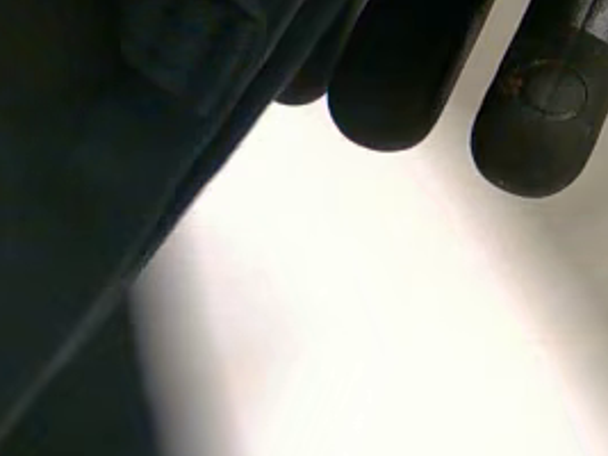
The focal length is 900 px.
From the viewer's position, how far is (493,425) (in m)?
0.491

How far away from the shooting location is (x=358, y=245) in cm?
48.9

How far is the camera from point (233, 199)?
43.2cm

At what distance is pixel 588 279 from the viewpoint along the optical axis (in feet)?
2.146

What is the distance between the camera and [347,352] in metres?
0.436

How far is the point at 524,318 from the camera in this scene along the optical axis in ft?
1.907

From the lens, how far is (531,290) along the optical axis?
0.604m

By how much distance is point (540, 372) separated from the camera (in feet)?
1.830

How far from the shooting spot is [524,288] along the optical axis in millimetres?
601
